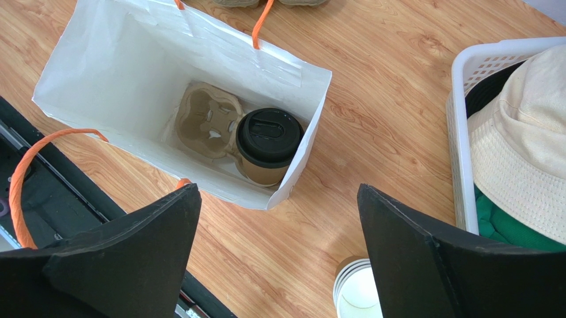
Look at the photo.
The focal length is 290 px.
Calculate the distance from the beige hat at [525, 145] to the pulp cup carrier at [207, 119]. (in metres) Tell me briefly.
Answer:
I'd say 0.431 meters.
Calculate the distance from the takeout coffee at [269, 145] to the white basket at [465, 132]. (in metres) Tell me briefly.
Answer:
I'd say 0.245 meters.
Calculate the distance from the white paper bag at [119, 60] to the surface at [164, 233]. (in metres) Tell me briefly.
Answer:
I'd say 0.251 meters.
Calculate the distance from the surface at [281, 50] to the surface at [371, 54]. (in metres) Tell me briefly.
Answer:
I'd say 0.328 meters.
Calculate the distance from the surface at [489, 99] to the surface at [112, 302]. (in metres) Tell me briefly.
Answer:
I'd say 0.503 meters.
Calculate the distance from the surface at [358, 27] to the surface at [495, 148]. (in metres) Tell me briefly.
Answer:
I'd say 0.291 meters.
